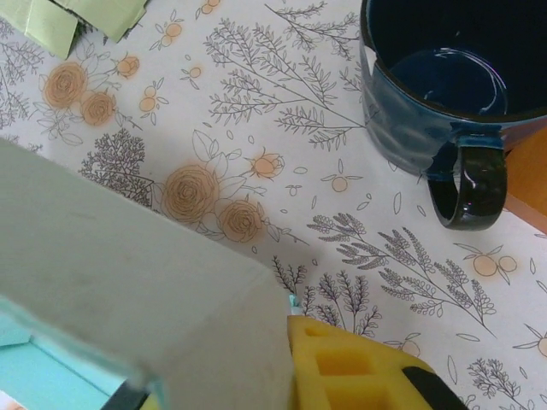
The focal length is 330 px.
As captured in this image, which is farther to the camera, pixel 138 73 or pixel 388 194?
pixel 138 73

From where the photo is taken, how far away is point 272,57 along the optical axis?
0.228 meters

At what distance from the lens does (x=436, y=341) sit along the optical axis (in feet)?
0.578

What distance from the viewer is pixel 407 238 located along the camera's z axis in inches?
7.42

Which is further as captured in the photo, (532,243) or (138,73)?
(138,73)

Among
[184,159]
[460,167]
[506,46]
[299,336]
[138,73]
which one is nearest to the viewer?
[299,336]

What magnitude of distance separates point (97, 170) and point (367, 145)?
0.191 m

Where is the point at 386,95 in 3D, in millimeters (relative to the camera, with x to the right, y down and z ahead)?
(42, -42, 127)

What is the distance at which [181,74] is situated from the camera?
242 millimetres

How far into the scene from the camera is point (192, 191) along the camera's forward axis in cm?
22.3

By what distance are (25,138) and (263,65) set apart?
200mm

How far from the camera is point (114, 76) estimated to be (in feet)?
0.836

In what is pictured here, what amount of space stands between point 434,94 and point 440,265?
0.100 meters

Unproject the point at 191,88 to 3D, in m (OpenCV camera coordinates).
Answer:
(-0.061, -0.083, 0.238)

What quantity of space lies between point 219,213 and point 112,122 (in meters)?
0.114

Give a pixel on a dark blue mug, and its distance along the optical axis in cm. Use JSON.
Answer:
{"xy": [444, 77], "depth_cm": 19.3}

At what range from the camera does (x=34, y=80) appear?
273mm

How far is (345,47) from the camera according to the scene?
21.7 cm
